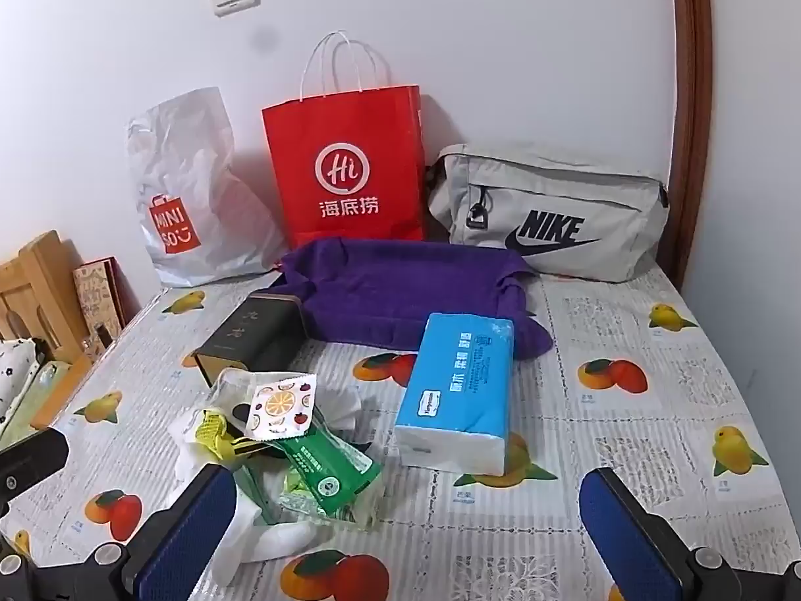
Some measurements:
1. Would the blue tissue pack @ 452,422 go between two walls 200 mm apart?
yes
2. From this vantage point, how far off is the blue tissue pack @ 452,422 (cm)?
Estimated at 30.8 cm.
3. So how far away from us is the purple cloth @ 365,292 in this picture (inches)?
22.3 in.
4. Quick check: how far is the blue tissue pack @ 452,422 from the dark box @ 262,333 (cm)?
My estimate is 22.8 cm.
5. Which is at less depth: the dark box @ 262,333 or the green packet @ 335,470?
The green packet is closer to the camera.
